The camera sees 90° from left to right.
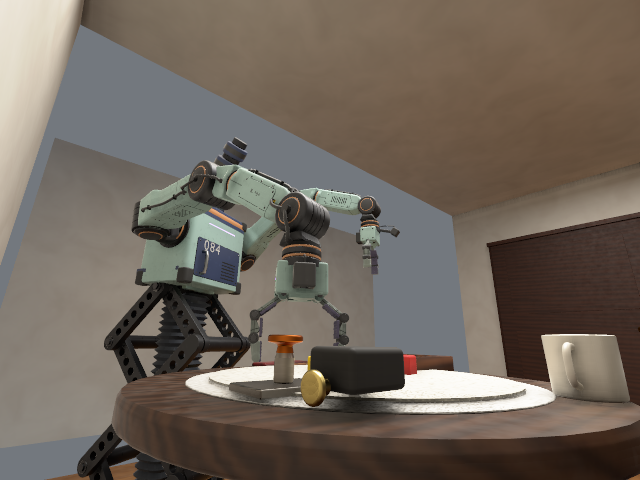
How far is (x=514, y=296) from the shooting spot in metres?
4.083

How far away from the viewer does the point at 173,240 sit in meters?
0.982

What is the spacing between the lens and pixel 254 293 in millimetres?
4374

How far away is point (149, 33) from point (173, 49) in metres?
0.162

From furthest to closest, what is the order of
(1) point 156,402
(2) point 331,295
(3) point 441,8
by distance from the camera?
(2) point 331,295
(3) point 441,8
(1) point 156,402

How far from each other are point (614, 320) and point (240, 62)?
4.334m

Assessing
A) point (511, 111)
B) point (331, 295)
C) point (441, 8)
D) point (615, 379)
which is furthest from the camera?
point (331, 295)

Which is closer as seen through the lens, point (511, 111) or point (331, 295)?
point (511, 111)

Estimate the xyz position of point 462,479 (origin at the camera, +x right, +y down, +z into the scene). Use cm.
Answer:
(11.5, 19.3, 25.9)

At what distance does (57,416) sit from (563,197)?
5.830 metres

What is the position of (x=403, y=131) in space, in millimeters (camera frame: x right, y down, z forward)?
(798, -1037, 3067)

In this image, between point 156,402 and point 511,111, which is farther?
point 511,111

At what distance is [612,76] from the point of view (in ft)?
7.866

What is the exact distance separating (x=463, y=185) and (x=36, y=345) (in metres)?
4.796

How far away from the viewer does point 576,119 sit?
9.371ft

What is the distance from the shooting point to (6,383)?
105.53 inches

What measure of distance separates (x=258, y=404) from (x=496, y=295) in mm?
4615

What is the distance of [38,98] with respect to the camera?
4.460 feet

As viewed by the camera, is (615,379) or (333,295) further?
(333,295)

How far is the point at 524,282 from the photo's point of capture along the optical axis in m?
4.031

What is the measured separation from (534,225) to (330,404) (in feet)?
15.303

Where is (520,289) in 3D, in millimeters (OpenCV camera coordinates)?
(2530, 625, 4048)

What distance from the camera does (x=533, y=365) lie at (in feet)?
12.384
